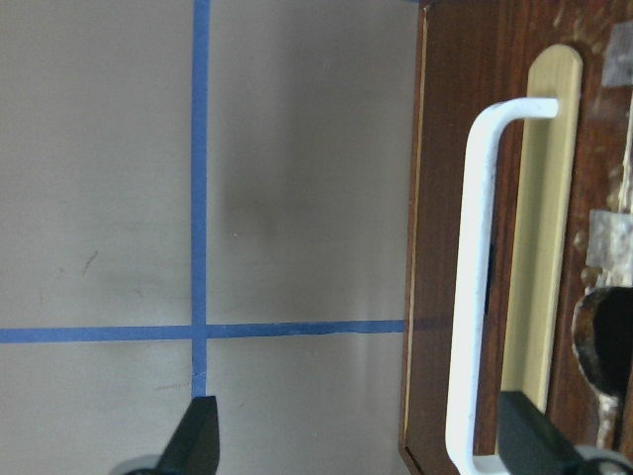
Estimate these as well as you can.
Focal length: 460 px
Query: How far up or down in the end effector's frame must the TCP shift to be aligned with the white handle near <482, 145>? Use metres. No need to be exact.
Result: Up: 0.09 m.
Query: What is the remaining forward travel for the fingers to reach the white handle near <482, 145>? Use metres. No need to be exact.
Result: 0.03 m.
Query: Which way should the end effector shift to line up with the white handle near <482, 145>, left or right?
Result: Right.
